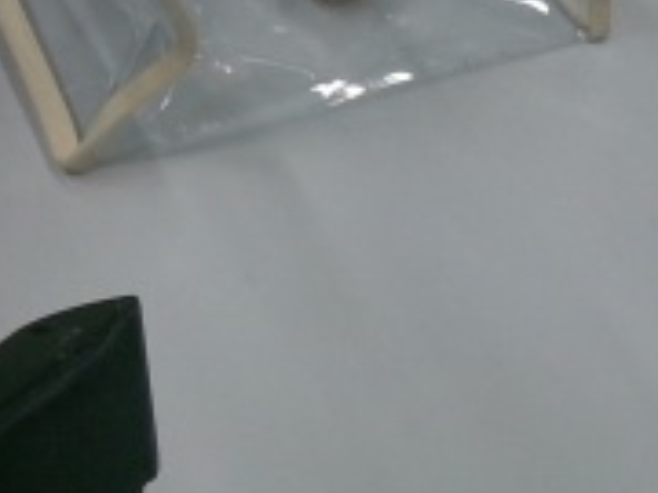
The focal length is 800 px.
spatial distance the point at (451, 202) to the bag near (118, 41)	15.7 centimetres.
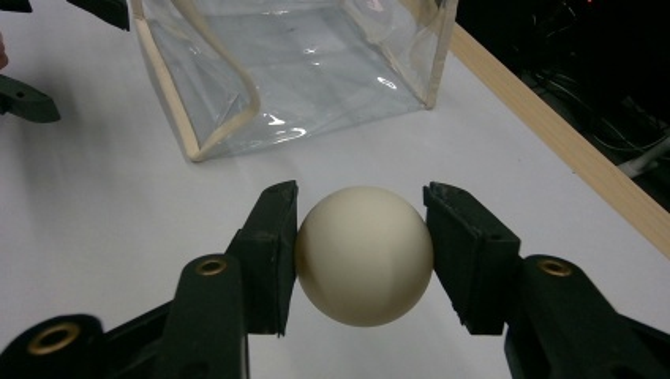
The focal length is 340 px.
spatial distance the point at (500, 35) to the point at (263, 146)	149.1 centimetres.
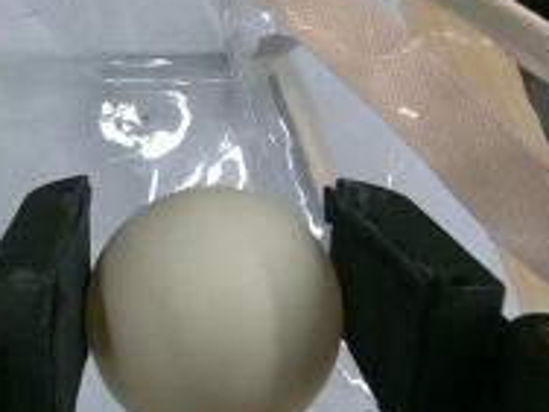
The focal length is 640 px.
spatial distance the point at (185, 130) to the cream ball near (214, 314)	24.9 centimetres.
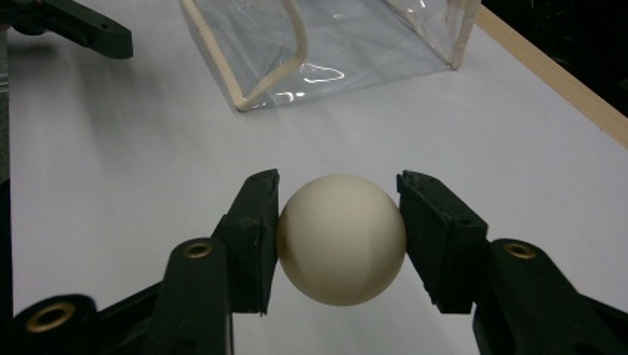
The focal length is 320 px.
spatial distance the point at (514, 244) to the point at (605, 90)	172.0 centimetres.
